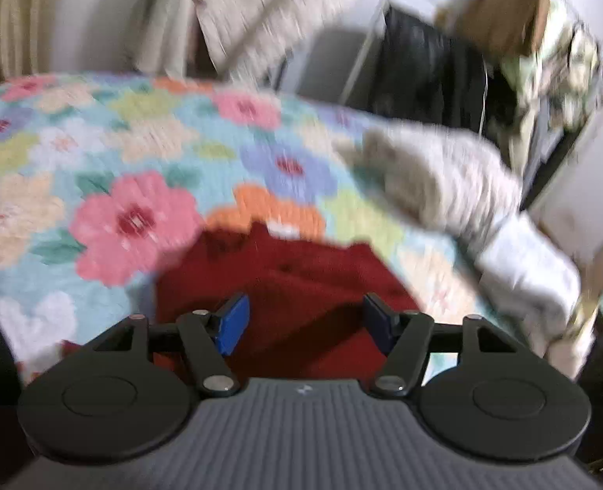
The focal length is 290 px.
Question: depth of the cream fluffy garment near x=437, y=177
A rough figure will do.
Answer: 15 inches

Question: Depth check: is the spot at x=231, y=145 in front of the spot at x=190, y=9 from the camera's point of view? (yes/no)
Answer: Yes

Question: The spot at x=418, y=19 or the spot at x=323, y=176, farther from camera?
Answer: The spot at x=418, y=19

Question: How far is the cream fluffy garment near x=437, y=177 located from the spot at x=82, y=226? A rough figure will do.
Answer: 18 inches

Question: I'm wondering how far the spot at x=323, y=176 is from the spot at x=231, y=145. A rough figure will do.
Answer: 6 inches

